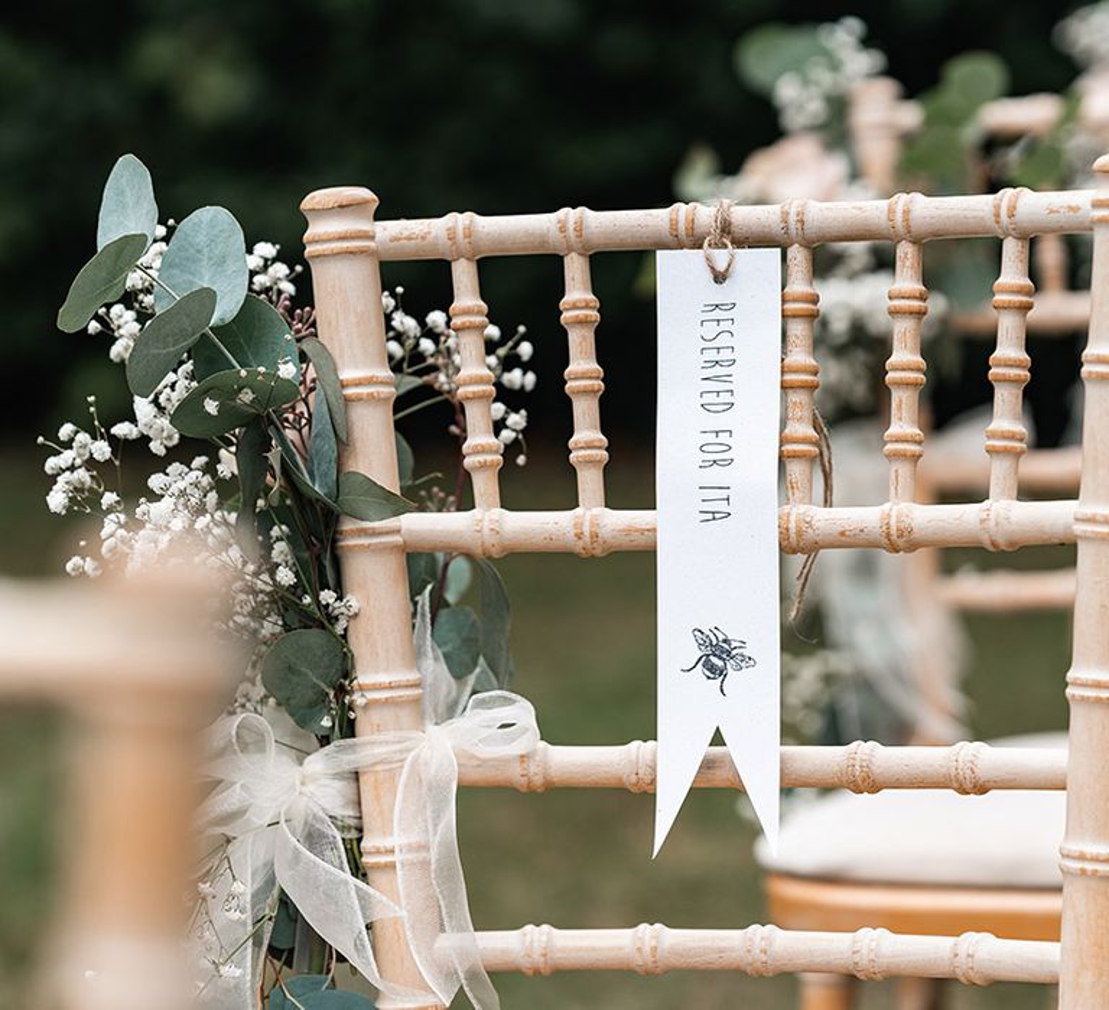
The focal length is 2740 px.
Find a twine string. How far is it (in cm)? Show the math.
Pixel: (828, 502)
Edge pixels: (796, 621), (813, 404)
Apparent span = √((813 − 796)² + (621 − 404)²) = 218 px
Actual span ≈ 10.3 cm
Distance = focal length × actual span ÷ apparent span = 2740 × 10.3 ÷ 218 = 129.5 cm
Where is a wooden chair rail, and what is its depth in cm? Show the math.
Pixel: (695, 224)
Edge pixels: (308, 247), (1088, 212)
Apparent span = √((1088 − 308)² + (247 − 212)²) = 781 px
Actual span ≈ 35.7 cm
Distance = focal length × actual span ÷ apparent span = 2740 × 35.7 ÷ 781 = 125.2 cm
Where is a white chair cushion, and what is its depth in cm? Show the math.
Pixel: (929, 834)
Edge pixels: (755, 849), (1062, 826)
Apparent span = √((1062 − 755)² + (849 − 826)²) = 308 px
Actual span ≈ 20.5 cm
Distance = focal length × actual span ÷ apparent span = 2740 × 20.5 ÷ 308 = 182.4 cm
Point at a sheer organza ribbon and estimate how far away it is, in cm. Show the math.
Pixel: (324, 814)
Edge pixels: (220, 1002), (494, 693)
Apparent span = √((494 − 220)² + (1002 − 693)²) = 413 px
Actual span ≈ 19.6 cm
Distance = focal length × actual span ÷ apparent span = 2740 × 19.6 ÷ 413 = 130.0 cm
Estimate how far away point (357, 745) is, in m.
1.299
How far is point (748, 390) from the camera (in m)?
1.261
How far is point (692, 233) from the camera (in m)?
1.256
